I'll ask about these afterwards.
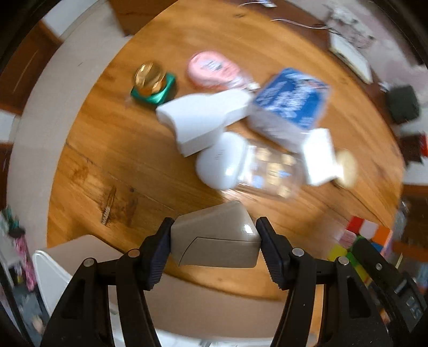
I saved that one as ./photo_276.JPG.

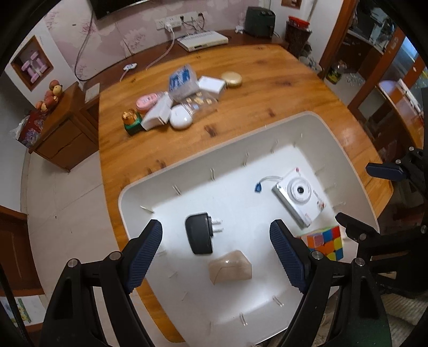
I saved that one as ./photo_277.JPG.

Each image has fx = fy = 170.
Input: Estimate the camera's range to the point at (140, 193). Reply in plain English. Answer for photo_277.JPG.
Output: Roughly 7.7in.
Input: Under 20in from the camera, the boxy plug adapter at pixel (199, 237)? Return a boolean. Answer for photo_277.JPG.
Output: true
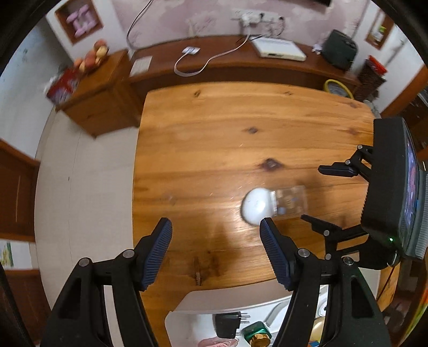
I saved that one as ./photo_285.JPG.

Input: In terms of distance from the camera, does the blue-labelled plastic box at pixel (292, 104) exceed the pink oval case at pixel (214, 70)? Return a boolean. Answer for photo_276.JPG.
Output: false
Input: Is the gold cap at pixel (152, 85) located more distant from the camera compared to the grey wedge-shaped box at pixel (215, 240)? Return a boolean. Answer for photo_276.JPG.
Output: true
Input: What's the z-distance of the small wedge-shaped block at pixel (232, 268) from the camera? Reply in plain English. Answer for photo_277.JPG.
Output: Around 7.9in.
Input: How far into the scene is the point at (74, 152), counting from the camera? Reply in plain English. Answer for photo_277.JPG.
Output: Close to 34.7in.
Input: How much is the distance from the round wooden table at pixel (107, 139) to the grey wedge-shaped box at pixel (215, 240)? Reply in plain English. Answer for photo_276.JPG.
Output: I'd say 6.1in.
